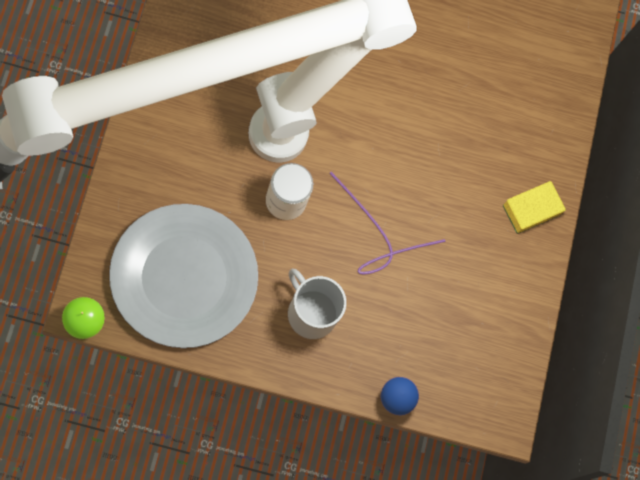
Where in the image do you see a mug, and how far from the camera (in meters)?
[315,305], 2.360 meters

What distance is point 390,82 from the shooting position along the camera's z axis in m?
2.50

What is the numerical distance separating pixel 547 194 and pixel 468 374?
0.37 metres

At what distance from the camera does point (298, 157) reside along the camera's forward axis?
243.4 cm

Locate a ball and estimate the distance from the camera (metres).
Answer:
[399,396], 2.273 metres

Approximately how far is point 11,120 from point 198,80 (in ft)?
0.91

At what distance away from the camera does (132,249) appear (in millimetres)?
2335

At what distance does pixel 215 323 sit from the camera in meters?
2.32

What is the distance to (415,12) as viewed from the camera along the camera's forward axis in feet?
8.34

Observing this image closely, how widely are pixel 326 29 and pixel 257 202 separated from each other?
1.682ft

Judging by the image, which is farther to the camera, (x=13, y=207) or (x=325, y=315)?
(x=13, y=207)

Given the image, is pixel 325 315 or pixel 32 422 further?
pixel 32 422

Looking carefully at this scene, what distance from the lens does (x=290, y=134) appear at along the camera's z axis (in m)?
2.31

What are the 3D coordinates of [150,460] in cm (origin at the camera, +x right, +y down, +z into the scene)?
(-37.8, 49.2, 295.3)

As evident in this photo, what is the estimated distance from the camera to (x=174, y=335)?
2.30 metres

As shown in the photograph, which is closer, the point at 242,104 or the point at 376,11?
the point at 376,11

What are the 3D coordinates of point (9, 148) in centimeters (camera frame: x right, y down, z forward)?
(-46.4, -13.7, 198.0)

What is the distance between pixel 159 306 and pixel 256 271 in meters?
0.18

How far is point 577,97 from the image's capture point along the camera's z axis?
2.54 metres
